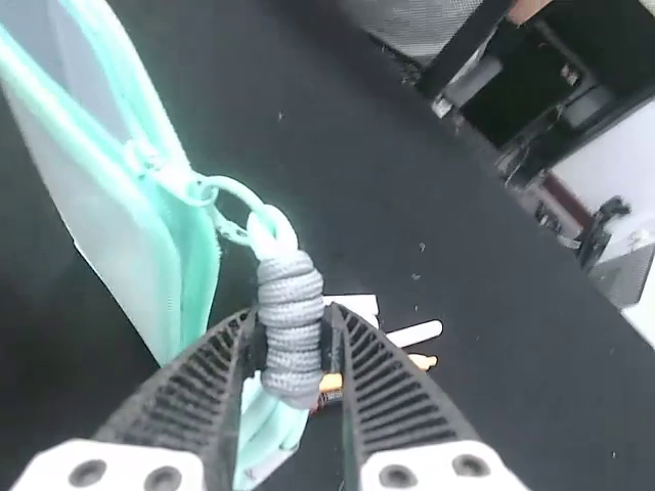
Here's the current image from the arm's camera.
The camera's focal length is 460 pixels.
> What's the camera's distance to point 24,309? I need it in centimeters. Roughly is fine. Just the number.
29
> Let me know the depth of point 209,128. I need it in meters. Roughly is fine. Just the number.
0.40
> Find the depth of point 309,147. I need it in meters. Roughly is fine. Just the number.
0.44
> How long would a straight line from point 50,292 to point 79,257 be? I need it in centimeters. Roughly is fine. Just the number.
3
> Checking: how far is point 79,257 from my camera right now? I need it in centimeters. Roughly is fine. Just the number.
32
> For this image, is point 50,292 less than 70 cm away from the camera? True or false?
True.
